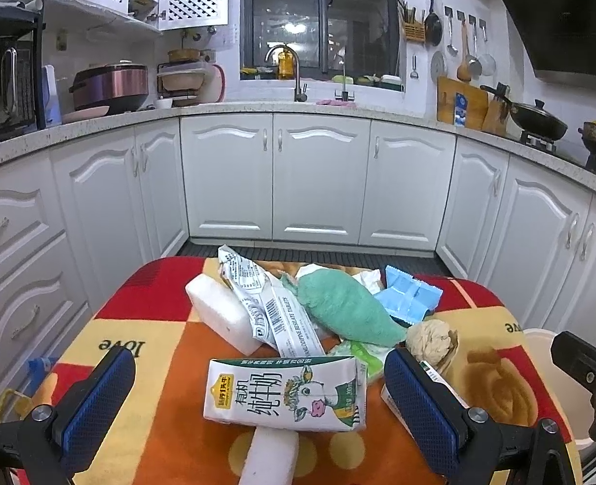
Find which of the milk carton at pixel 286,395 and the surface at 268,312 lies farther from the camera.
The surface at 268,312
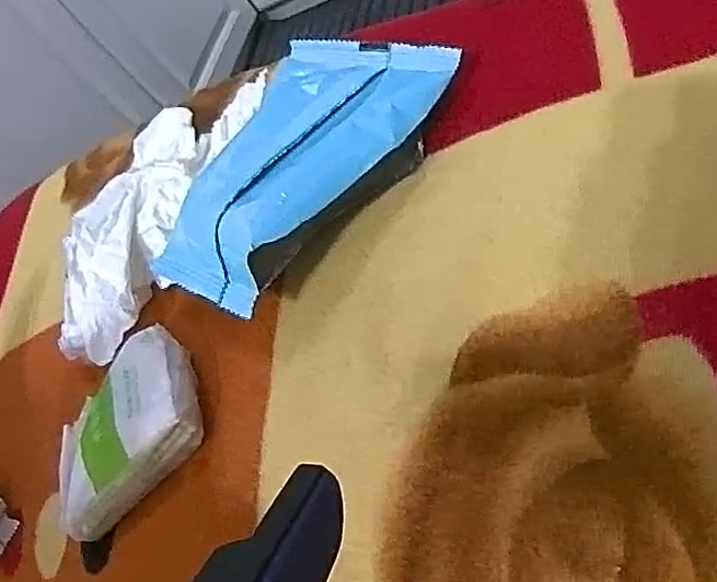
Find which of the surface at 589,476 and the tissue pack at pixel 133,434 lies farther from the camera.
The tissue pack at pixel 133,434
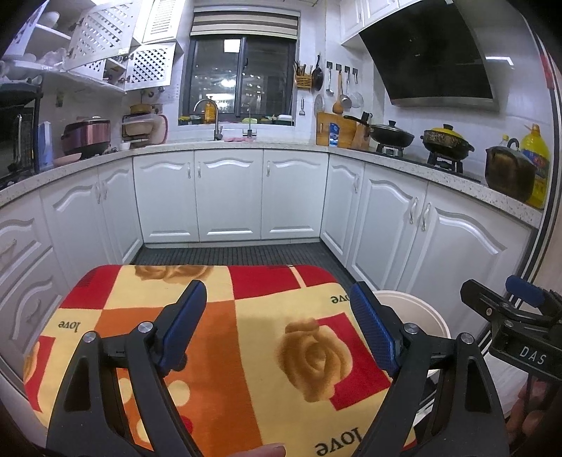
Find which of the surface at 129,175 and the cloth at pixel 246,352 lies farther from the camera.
The surface at 129,175
